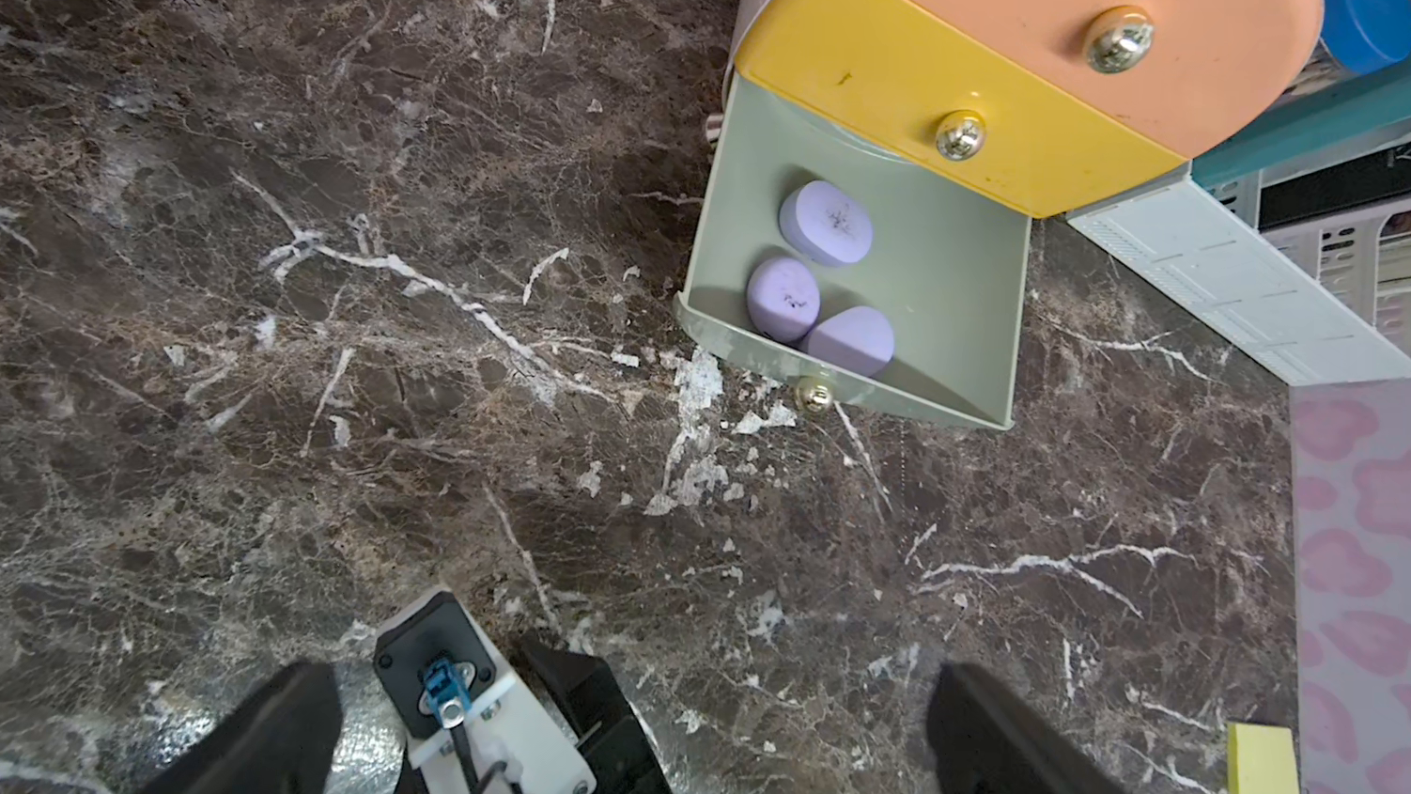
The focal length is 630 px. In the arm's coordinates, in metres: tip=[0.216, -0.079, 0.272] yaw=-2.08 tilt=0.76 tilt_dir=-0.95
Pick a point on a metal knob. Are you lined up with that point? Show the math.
Metal knob: at (1119, 36)
Spot straight below the gripper: (449, 540)
Offset right in the picture ≈ 0.216 m
Offset up in the picture ≈ 0.184 m
Picture right, in the arm's axes = (cos(yaw), sin(yaw)) = (cos(-2.08), sin(-2.08)) = (-0.487, -0.873)
Picture up, in the arm's axes = (-sin(yaw), cos(yaw)) = (0.873, -0.487)
Move = offset right · picture right + offset up · picture up = 0.216 · (-0.487, -0.873) + 0.184 · (0.873, -0.487) = (0.055, -0.278) m
Goal = tip + move = (0.216, -0.079) + (0.055, -0.278) = (0.271, -0.357) m
Length of the move = √(0.055² + (-0.278)²) = 0.283 m
Lined up (within 0.02 m)? 0.283 ≥ 0.02, so no
